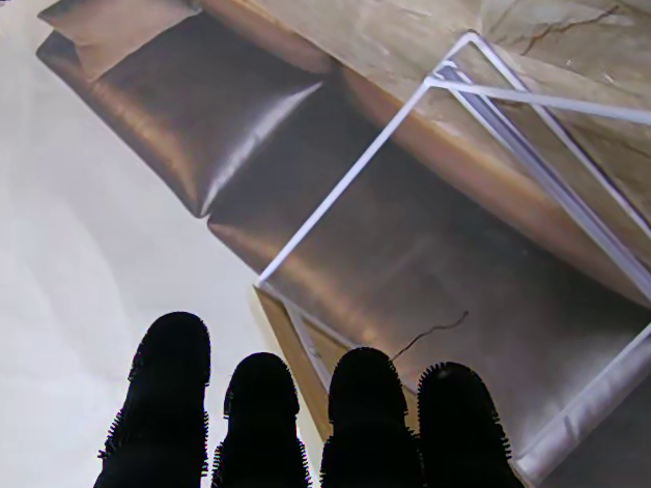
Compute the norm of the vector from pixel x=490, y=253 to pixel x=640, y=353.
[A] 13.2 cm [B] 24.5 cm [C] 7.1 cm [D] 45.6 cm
[A] 13.2 cm
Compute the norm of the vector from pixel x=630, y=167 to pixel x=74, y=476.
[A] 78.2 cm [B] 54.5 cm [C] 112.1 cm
[B] 54.5 cm
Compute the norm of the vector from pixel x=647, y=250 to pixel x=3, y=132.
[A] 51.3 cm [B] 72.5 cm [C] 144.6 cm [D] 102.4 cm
[B] 72.5 cm
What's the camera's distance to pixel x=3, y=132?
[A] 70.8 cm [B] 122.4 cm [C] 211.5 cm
[A] 70.8 cm
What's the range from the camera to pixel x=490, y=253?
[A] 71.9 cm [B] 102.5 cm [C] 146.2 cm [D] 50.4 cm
[D] 50.4 cm
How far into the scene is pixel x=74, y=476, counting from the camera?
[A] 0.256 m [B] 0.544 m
[B] 0.544 m
